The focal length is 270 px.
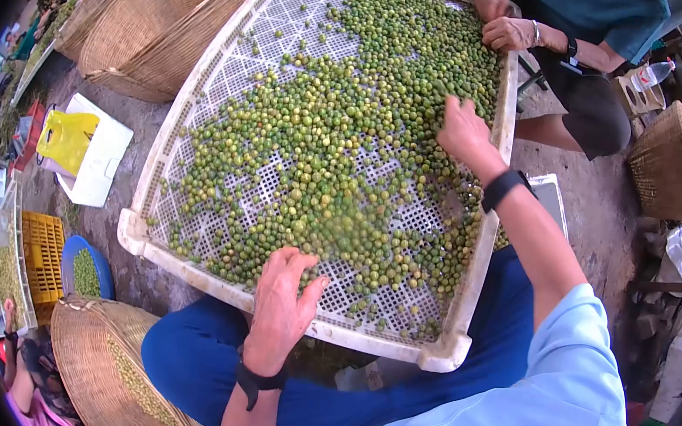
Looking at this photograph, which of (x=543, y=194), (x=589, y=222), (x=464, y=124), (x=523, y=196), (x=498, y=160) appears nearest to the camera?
(x=523, y=196)

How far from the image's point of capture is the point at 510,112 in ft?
1.22

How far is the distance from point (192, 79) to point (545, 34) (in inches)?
26.13

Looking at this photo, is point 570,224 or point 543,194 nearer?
point 543,194

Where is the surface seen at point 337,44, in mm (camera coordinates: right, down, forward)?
(-14, -318, 437)

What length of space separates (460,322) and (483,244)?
0.12 m

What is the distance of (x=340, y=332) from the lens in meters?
0.34

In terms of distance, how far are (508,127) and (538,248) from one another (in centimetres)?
23.7

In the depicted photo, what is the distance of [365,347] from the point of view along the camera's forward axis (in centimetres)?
33.5

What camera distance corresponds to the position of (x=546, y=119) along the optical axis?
1.414 feet

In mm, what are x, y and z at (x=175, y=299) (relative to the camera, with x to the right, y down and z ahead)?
(-498, 253, 658)

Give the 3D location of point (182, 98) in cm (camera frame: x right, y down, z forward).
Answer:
(-28.5, -19.7, 38.1)

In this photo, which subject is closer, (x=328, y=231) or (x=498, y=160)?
(x=498, y=160)

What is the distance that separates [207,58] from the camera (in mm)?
391

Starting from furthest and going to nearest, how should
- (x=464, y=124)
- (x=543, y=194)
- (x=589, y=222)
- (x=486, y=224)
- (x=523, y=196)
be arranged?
(x=589, y=222)
(x=543, y=194)
(x=486, y=224)
(x=464, y=124)
(x=523, y=196)

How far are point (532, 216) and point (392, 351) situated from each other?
25.7cm

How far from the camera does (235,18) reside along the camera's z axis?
1.304 feet

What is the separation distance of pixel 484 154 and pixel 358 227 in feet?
0.67

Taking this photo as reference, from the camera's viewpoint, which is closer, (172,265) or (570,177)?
(172,265)

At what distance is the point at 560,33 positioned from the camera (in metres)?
0.30

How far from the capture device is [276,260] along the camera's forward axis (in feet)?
1.01

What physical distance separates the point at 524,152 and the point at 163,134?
946mm

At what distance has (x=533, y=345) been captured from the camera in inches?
7.88
